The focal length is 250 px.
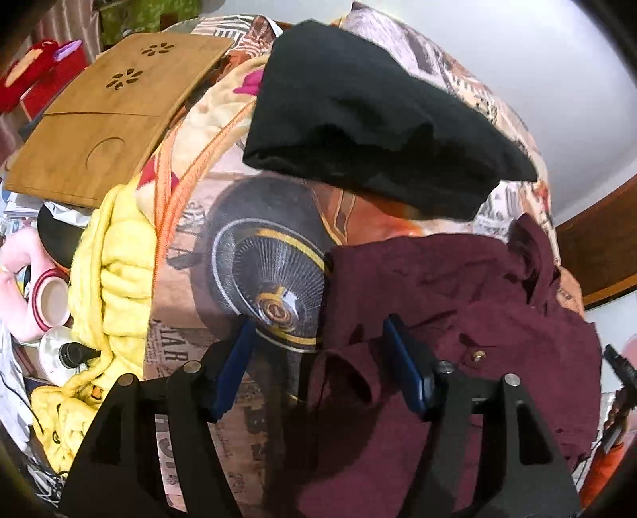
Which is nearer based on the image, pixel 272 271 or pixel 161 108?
pixel 272 271

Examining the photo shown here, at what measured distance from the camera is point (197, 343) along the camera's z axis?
11.9cm

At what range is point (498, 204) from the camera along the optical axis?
0.255 metres

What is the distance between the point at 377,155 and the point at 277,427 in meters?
0.192

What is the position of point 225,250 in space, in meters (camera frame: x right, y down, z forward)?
(-0.054, -0.004, 0.133)

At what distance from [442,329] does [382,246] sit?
6.9 centimetres

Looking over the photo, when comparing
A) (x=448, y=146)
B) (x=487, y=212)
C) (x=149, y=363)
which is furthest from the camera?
(x=487, y=212)

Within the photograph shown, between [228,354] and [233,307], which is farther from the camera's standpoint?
[233,307]

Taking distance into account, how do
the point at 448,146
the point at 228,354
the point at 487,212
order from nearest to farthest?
the point at 228,354
the point at 448,146
the point at 487,212

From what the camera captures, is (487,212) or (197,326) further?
(487,212)

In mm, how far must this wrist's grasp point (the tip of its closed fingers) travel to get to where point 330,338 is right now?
17

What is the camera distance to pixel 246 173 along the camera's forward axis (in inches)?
6.06

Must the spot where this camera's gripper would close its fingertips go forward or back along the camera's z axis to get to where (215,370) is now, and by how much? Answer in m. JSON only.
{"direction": "back", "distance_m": 0.057}

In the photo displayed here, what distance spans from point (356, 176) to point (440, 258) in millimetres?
91

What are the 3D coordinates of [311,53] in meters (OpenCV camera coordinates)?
(-0.006, -0.159, 0.142)

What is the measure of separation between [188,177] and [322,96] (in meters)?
0.101

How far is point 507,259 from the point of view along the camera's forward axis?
0.612 ft

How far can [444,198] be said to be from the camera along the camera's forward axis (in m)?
0.191

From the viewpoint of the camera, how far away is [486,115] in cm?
39.2

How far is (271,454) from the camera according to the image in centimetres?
11.6

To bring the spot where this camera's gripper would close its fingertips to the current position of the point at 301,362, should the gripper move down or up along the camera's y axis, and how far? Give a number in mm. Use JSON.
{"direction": "down", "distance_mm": 32}

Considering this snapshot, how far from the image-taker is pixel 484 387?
2.44 inches

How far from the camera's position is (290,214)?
15.8cm

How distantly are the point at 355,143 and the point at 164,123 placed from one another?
30.9 cm

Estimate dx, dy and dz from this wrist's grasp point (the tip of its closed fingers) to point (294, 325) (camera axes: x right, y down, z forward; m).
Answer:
(-0.015, 0.008, 0.015)

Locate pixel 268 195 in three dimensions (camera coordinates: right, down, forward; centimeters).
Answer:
(-3.3, -4.0, 15.4)

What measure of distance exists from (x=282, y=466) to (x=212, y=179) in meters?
0.195
